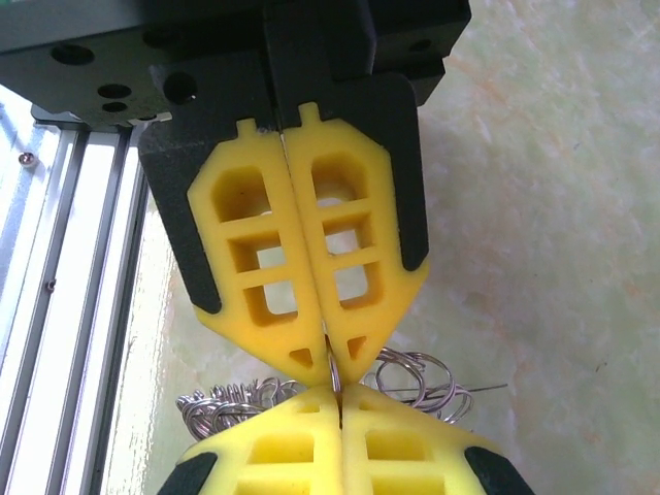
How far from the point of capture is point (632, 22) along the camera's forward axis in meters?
0.42

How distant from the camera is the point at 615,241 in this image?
0.33 m

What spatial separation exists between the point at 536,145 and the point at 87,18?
36.3 centimetres

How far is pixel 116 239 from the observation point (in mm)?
280

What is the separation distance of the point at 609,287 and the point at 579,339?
5.5cm

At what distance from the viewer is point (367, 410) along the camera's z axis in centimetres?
7.8

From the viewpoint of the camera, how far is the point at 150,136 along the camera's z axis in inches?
2.98

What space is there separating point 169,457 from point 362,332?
21.1 centimetres

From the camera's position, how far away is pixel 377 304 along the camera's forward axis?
89mm

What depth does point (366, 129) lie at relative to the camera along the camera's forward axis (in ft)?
0.26

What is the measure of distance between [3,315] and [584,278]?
0.41 meters

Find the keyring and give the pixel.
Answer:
(413, 370)

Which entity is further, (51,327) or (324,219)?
(51,327)

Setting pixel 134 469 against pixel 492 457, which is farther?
pixel 134 469

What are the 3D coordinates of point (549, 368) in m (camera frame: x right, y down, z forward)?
(0.156, 0.087, 0.287)

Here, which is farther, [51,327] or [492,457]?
[51,327]

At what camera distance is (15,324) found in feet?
0.83

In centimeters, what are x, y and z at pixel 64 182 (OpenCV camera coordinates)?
(-19.3, -4.8, 28.7)
